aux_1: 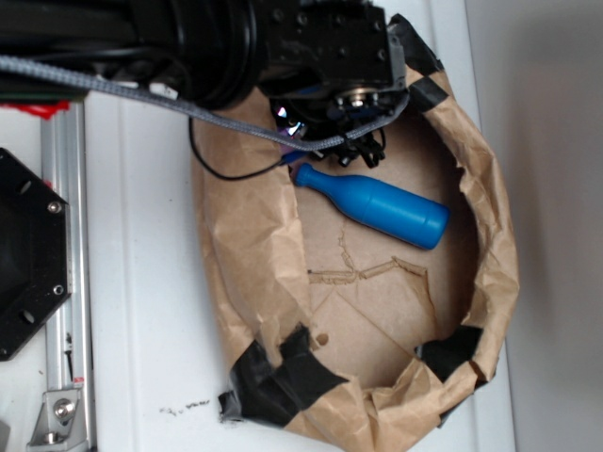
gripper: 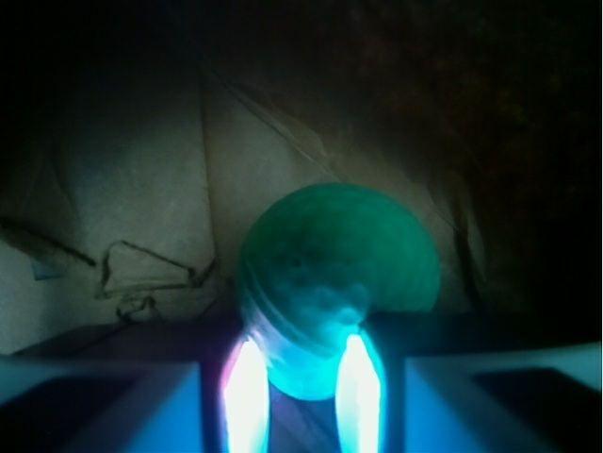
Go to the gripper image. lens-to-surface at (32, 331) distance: 6.1 cm
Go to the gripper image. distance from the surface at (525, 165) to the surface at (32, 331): 13.0 cm
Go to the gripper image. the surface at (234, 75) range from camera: 7.0 cm
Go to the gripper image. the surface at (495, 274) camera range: 8.3 cm
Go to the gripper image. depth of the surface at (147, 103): 6.6 cm
